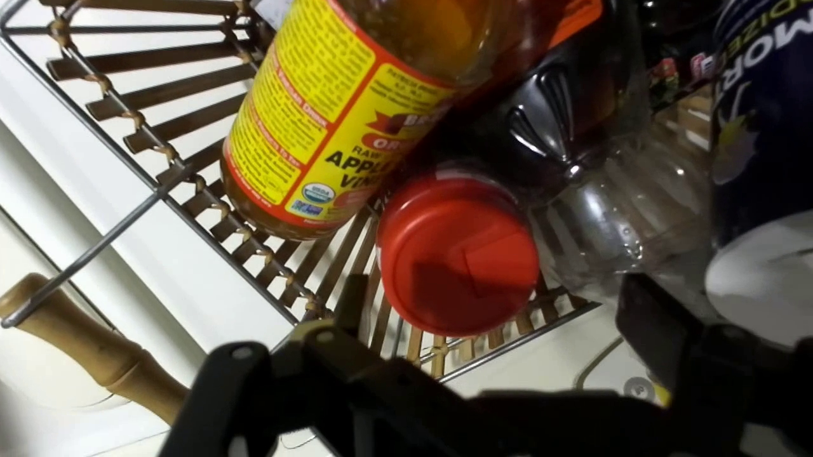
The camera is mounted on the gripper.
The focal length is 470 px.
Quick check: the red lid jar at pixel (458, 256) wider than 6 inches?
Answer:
no
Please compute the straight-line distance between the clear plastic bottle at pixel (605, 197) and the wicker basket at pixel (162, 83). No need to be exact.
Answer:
about 8 inches
